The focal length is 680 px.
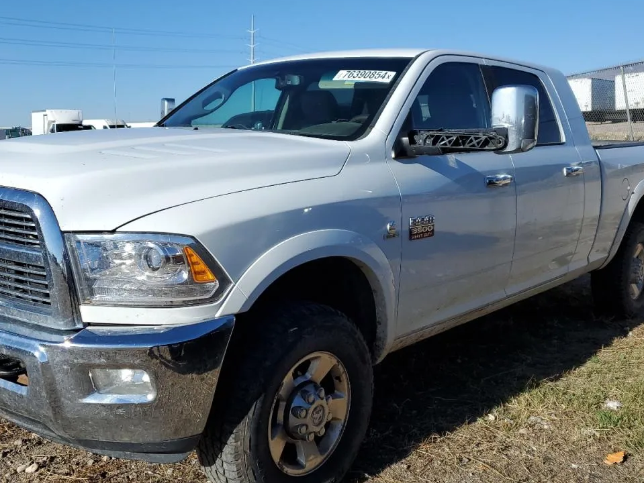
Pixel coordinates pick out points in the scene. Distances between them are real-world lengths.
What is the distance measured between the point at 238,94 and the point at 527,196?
175cm

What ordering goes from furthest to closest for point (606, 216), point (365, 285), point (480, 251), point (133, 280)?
point (606, 216) → point (480, 251) → point (365, 285) → point (133, 280)

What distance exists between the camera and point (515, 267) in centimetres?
382

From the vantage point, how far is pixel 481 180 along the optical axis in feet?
11.3

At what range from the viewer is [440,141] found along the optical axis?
3137 millimetres

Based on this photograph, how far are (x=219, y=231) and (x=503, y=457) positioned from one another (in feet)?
5.96

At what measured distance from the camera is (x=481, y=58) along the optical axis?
157 inches

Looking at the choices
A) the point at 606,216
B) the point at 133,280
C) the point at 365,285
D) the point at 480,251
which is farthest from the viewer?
the point at 606,216

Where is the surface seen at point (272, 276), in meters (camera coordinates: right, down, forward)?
(-0.17, 0.12, 2.38)

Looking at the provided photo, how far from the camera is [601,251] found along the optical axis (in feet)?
15.9

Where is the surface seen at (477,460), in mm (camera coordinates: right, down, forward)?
(702, 988, 3151)

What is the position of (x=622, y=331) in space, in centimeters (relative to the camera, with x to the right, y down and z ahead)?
(223, 67, 520)

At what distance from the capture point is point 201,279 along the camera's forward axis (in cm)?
219

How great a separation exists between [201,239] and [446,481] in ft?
5.19

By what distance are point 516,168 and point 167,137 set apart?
1.90 meters

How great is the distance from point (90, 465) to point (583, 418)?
243 centimetres

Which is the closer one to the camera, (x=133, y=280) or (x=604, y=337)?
(x=133, y=280)

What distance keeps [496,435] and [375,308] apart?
99cm

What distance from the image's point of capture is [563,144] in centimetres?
442

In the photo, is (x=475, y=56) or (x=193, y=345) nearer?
(x=193, y=345)

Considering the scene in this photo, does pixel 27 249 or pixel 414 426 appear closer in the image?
pixel 27 249

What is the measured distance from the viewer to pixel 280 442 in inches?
100

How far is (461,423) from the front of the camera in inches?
138
